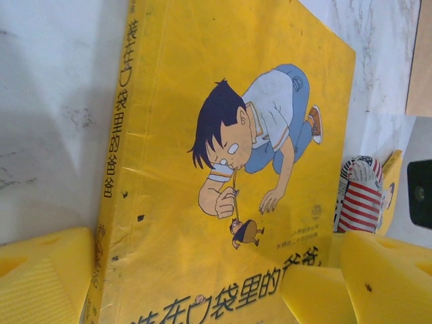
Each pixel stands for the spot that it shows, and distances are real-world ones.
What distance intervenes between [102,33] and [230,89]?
51 millimetres

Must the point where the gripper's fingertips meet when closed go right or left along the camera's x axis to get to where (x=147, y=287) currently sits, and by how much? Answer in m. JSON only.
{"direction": "left", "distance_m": 0.027}

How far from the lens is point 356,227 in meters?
0.252

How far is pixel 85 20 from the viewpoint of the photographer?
7.8 cm

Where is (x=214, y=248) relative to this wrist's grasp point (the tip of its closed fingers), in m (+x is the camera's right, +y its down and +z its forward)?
(-0.001, 0.010, 0.023)

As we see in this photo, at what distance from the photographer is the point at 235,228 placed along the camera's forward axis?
0.409 feet

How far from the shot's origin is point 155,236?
0.098 metres

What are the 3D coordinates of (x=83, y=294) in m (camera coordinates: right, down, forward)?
(-0.044, 0.044, 0.087)

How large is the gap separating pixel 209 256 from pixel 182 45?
0.087m

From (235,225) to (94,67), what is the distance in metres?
0.087

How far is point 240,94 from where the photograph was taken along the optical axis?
4.47 inches

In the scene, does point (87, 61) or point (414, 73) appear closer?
point (87, 61)

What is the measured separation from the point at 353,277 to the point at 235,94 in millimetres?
80

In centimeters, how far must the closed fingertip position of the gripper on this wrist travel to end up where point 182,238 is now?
1.8

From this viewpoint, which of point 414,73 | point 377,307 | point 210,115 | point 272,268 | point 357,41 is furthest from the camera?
point 414,73

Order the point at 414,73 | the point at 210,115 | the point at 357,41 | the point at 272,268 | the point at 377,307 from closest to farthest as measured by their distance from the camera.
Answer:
the point at 377,307, the point at 210,115, the point at 272,268, the point at 357,41, the point at 414,73

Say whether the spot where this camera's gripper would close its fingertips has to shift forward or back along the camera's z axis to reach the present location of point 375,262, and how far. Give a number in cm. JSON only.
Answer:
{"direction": "back", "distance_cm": 2.1}

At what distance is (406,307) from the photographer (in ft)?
0.207

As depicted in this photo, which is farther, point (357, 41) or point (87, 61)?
point (357, 41)

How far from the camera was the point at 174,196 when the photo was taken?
0.328 feet

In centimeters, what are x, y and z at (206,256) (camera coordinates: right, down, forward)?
(-0.4, 4.2, 11.6)

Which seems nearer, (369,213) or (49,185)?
(49,185)

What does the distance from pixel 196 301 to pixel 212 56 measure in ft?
0.343

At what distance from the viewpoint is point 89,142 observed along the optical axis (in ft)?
0.282

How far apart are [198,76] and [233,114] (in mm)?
24

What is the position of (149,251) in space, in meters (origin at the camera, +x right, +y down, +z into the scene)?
(-0.024, 0.034, 0.097)

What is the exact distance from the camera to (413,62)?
402 mm
